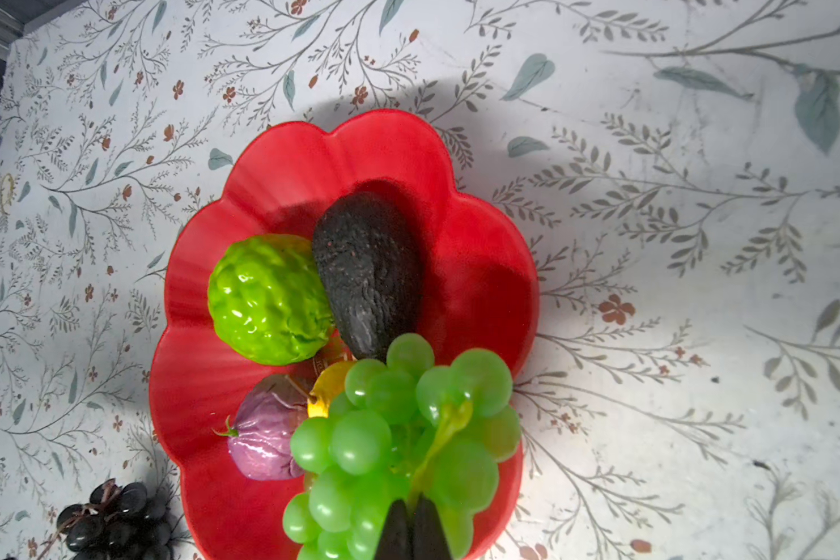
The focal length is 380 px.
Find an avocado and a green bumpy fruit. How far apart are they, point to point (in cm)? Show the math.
Avocado: at (368, 260), depth ≈ 19.1 cm
Green bumpy fruit: at (270, 309), depth ≈ 20.2 cm
Offset in the image plane ≈ 5.8 cm
Depth offset = 20.2 - 19.1 = 1.1 cm
Distance = sqrt(offset in the image plane^2 + depth offset^2) = sqrt(5.8^2 + 1.1^2) = 5.9 cm
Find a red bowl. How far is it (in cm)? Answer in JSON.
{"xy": [300, 168], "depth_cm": 23.8}
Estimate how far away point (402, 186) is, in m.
0.217
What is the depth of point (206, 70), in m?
0.345
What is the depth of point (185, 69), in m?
0.359
